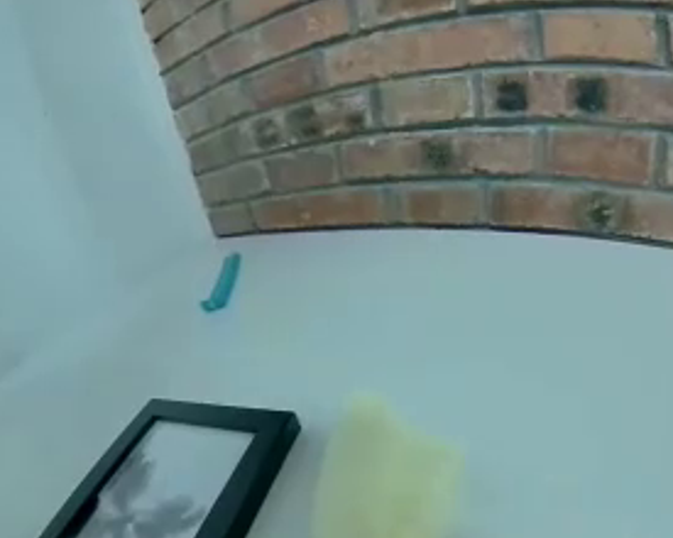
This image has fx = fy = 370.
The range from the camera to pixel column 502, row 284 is 0.30 m.
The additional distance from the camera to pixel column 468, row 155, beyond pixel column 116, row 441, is 0.22 m.
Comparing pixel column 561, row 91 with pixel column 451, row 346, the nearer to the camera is pixel column 451, row 346.
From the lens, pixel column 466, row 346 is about 0.23 m away.
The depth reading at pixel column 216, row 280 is 0.46 m.
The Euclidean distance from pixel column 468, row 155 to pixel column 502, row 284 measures 0.18 m.
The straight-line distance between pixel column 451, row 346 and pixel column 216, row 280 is 0.33 m.
